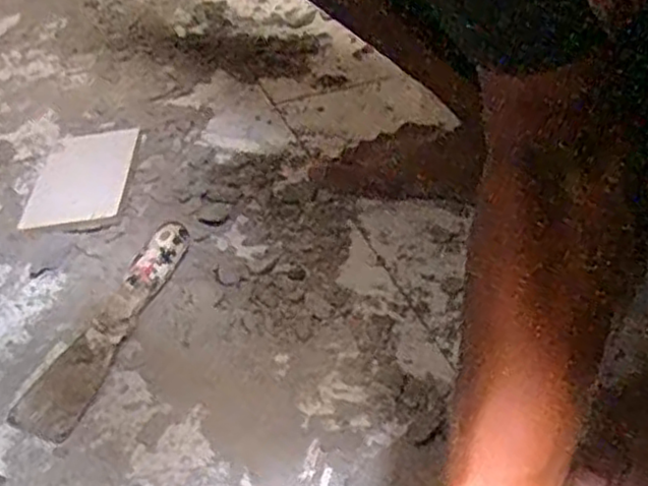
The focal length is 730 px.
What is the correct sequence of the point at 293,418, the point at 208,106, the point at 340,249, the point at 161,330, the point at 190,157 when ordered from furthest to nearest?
the point at 208,106
the point at 190,157
the point at 340,249
the point at 161,330
the point at 293,418

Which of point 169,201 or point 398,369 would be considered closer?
point 398,369

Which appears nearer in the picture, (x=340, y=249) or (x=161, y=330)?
(x=161, y=330)

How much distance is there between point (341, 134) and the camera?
2.397ft

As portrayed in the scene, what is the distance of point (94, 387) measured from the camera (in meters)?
0.490

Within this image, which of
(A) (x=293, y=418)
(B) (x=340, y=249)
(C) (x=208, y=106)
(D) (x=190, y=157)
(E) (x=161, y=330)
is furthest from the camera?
(C) (x=208, y=106)

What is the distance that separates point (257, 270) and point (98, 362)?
5.35 inches

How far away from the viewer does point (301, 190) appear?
0.650 metres

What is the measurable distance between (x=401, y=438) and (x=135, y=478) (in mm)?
164

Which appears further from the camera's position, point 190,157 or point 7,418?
point 190,157

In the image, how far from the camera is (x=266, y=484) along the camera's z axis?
0.436m

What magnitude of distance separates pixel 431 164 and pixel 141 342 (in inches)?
11.36

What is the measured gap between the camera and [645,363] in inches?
19.02

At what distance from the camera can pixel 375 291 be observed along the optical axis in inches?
21.79

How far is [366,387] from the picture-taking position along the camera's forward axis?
488 millimetres

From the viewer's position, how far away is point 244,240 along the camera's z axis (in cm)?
60.0

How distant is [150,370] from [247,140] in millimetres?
297

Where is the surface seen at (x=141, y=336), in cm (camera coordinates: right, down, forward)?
(-12.9, 6.6, 51.6)

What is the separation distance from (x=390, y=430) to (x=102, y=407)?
0.618 ft

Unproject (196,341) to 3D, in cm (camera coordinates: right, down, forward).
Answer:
(-9.0, 6.9, 51.3)

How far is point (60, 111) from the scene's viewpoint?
2.509ft

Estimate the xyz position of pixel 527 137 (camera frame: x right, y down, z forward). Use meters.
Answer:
(0.168, -0.087, 0.607)

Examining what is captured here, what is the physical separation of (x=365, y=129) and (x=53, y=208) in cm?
31.8
